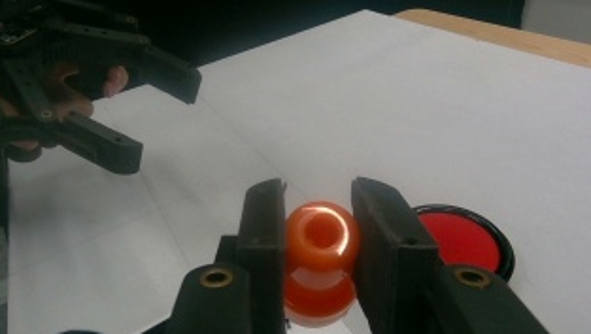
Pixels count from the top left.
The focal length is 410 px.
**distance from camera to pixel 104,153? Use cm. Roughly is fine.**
The camera is 20 centimeters from pixel 104,153.

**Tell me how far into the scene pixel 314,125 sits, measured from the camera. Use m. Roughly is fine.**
Maybe 0.37 meters.

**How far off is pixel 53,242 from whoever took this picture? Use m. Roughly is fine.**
That's 0.28 meters.

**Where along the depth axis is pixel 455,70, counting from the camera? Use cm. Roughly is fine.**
That's 42 centimeters.

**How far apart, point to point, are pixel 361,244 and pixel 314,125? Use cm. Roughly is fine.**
About 28 centimeters.

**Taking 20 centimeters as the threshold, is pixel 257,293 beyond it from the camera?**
no

